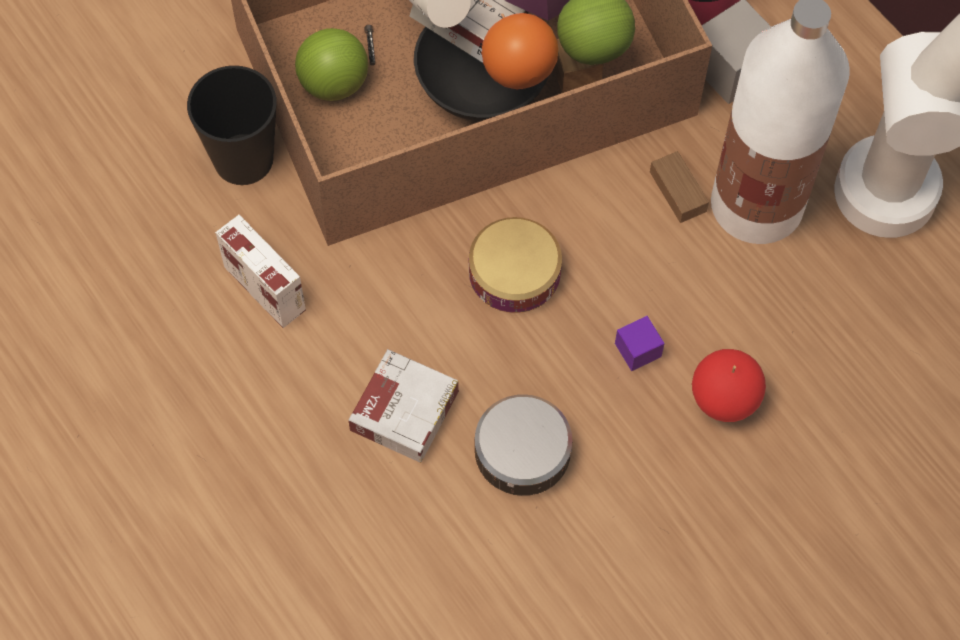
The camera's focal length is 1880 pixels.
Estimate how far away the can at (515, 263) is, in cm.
176.1
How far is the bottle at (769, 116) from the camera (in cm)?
158.2
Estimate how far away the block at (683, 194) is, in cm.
185.2
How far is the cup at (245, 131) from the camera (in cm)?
179.9
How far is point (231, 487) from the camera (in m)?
1.648
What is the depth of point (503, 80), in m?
1.707
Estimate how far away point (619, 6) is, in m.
1.714
